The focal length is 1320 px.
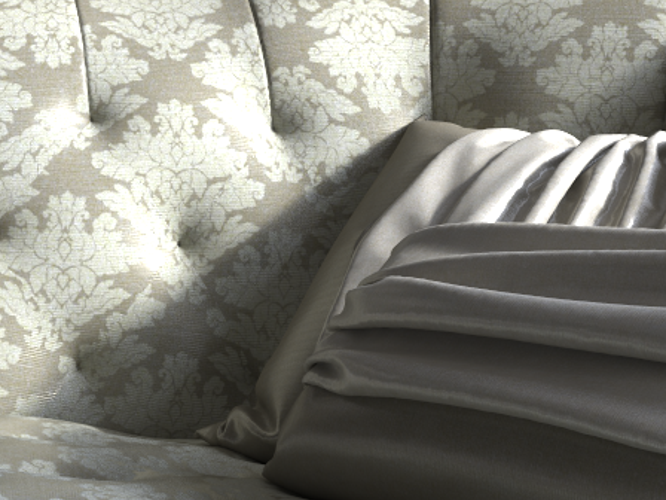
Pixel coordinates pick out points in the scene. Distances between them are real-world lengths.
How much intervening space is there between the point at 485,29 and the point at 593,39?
131mm

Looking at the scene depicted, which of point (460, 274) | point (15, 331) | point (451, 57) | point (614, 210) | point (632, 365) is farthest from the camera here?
point (451, 57)

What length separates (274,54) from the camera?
5.13ft

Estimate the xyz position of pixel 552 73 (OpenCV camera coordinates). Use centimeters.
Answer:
(25, -20, 151)

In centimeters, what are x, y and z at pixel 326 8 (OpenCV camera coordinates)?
(-1, -29, 160)

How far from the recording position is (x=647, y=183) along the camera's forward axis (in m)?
1.20

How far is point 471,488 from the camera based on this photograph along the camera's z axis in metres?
0.81

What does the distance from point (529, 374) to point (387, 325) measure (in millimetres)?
157

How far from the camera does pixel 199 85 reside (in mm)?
1536

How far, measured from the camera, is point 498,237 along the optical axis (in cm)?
100

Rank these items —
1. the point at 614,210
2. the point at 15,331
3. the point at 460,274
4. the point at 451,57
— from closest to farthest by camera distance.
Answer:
the point at 460,274
the point at 614,210
the point at 15,331
the point at 451,57

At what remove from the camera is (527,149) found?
129 cm

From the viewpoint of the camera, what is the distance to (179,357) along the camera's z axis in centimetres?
146

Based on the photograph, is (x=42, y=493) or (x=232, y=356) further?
(x=232, y=356)

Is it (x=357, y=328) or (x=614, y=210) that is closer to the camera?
(x=357, y=328)

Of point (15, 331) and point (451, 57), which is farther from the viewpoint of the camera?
point (451, 57)

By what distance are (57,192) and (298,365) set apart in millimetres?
394

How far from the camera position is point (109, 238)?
4.79ft

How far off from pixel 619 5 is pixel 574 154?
0.35 metres

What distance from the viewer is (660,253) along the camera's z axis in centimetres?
82

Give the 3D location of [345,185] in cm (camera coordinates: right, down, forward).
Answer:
(1, -8, 154)

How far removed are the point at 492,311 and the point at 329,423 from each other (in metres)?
0.17

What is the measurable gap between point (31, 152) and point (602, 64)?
2.13ft
